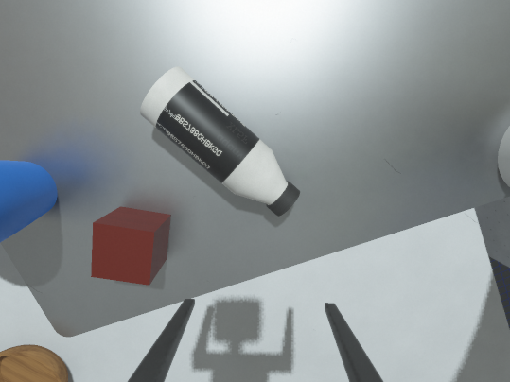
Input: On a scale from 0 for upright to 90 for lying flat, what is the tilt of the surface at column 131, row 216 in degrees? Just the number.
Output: 0
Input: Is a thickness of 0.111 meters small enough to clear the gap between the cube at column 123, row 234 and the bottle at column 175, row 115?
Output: no
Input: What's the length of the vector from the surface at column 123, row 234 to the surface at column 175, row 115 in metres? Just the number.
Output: 0.105
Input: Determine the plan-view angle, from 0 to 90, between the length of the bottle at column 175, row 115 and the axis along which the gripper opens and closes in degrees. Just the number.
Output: 40
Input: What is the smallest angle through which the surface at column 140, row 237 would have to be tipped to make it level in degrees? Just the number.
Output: 0
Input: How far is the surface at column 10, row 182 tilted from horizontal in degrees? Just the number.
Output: 83
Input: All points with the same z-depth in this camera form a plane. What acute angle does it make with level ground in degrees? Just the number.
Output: 12
